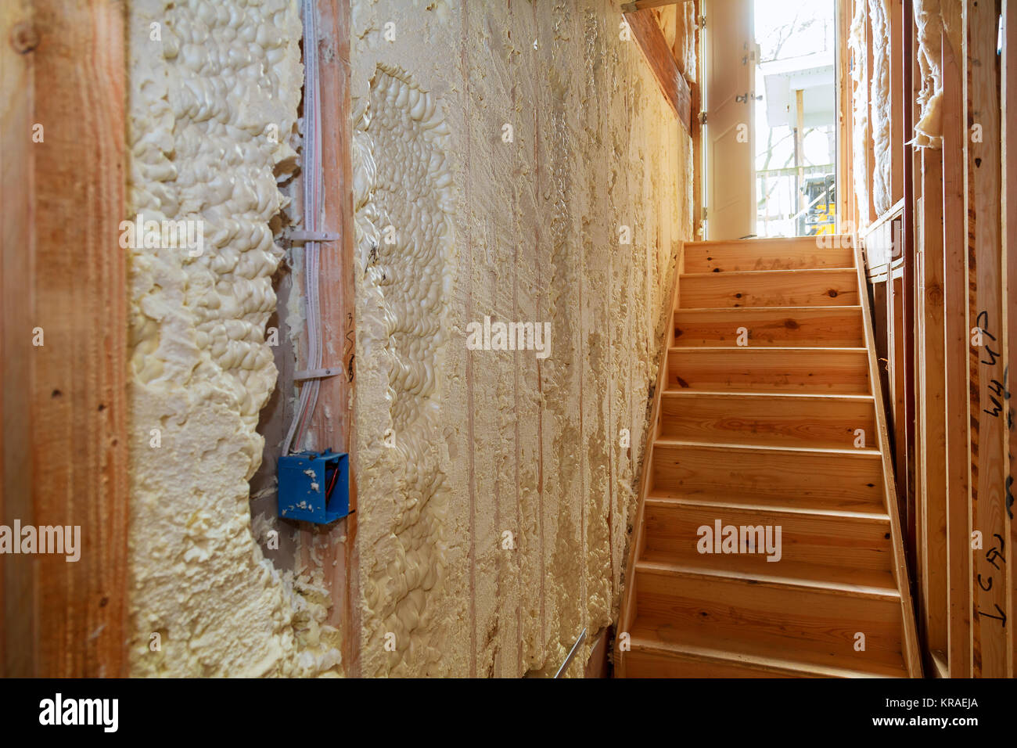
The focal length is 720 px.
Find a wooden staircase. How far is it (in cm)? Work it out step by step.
Location: (767, 477)
Endpoints: (767, 676), (770, 239)
Size in pixels = √((770 - 767)² + (676 - 239)²) = 437 px
Actual size ≈ 167.1 cm
Depth = focal length × actual size / size in pixels = 720 × 167.1 / 437 = 275.3 cm
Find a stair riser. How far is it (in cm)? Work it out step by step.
Location: (773, 618)
Endpoints: (639, 598), (899, 636)
Size in pixels = √((899 - 639)² + (636 - 598)²) = 263 px
Actual size ≈ 88.2 cm
Depth = focal length × actual size / size in pixels = 720 × 88.2 / 263 = 241.5 cm
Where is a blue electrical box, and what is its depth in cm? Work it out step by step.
Location: (314, 487)
Endpoints: (278, 497), (349, 476)
Size in pixels = √((349 - 278)² + (497 - 476)²) = 74 px
Actual size ≈ 11.1 cm
Depth = focal length × actual size / size in pixels = 720 × 11.1 / 74 = 108.0 cm
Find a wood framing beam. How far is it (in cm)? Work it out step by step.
Location: (956, 358)
Endpoints: (946, 37), (961, 674)
Size in pixels = √((961 - 946)² + (674 - 37)²) = 637 px
Actual size ≈ 171.5 cm
Depth = focal length × actual size / size in pixels = 720 × 171.5 / 637 = 193.8 cm
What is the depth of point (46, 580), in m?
0.86
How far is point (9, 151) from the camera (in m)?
0.84
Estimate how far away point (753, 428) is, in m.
3.00
